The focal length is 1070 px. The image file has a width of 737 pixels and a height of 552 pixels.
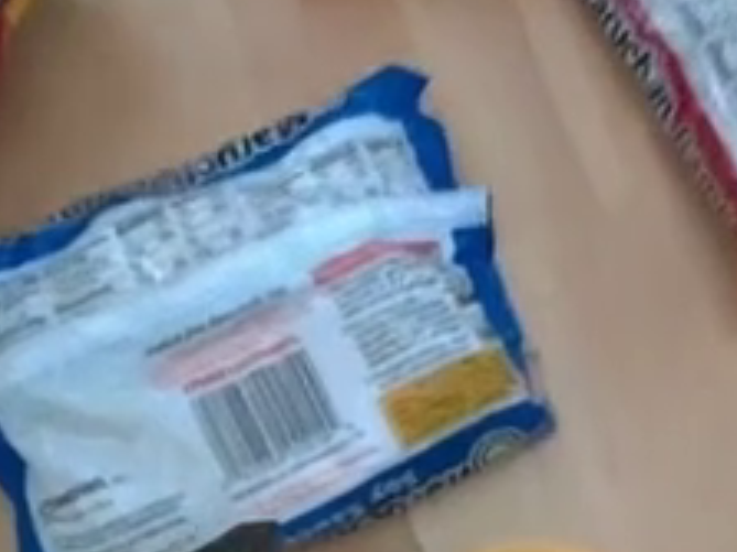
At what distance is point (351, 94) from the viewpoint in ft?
1.001

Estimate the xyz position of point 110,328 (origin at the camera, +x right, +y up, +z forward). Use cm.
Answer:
(-6.0, -1.3, 26.6)

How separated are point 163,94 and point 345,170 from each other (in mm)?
70

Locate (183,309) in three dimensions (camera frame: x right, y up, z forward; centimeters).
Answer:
(-4.3, -0.9, 26.6)

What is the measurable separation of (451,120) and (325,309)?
0.084 meters

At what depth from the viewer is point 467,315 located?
0.885 feet

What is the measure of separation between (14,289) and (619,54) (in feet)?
0.595

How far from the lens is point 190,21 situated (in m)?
0.334

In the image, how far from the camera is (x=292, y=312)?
26.5 centimetres

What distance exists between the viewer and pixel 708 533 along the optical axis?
278 millimetres

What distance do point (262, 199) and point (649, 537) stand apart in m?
0.134

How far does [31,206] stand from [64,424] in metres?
0.082

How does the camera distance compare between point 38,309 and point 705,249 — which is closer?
point 38,309

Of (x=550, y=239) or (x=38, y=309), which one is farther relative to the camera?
(x=550, y=239)

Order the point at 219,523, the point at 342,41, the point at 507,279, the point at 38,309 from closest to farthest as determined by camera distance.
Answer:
1. the point at 219,523
2. the point at 38,309
3. the point at 507,279
4. the point at 342,41

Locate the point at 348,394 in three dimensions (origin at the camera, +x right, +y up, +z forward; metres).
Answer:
(-0.004, -0.029, 0.260)

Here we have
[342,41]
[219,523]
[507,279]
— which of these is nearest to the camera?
[219,523]

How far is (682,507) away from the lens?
0.280 meters

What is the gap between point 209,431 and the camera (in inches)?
10.17

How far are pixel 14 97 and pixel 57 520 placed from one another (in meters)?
0.131

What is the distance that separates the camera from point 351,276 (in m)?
0.268

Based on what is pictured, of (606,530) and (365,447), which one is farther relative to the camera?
(606,530)

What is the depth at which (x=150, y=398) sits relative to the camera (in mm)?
260
